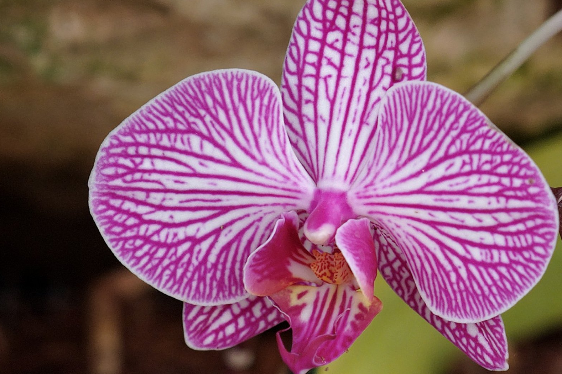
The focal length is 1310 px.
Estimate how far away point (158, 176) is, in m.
0.223
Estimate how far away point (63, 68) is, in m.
0.341
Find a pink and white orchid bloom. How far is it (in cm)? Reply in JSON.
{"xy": [325, 191], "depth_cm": 23.1}
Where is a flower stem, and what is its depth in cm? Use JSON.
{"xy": [537, 41], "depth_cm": 25.3}
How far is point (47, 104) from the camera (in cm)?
36.0
